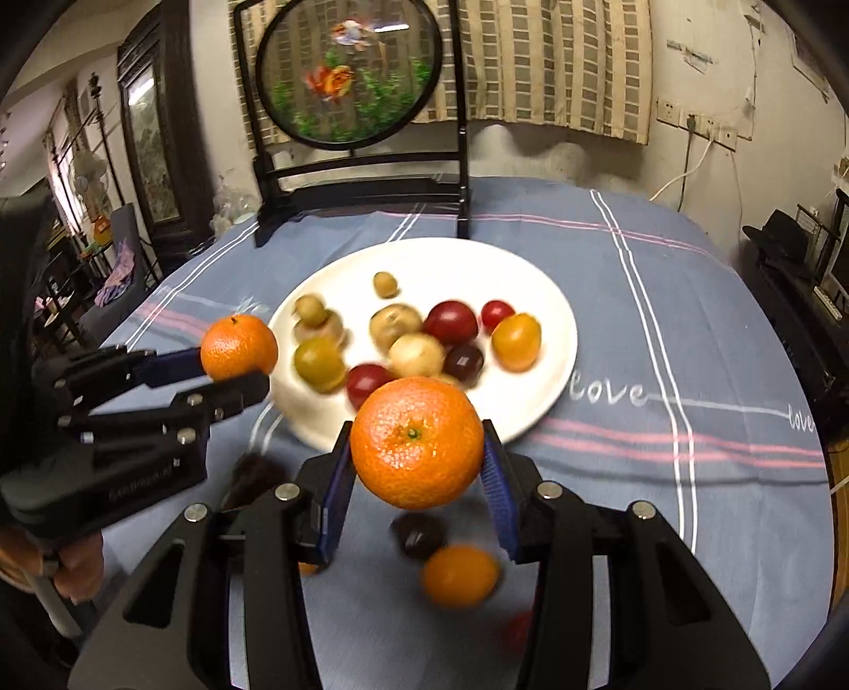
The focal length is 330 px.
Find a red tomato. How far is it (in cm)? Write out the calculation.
Position in the image: (366, 377)
Edges: (348, 395), (381, 366)
Apparent span = √((381 - 348)² + (395 - 366)²) = 44 px
True span ≈ 2.9 cm
Depth = focal length × true span / apparent span = 330 × 2.9 / 44 = 21.8 cm
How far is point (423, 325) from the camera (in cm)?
25.3
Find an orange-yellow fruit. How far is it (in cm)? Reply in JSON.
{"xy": [417, 434], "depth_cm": 9.2}
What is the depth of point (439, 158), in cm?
41.8
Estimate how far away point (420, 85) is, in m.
0.342
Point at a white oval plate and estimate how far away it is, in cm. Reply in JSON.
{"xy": [434, 269], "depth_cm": 34.1}
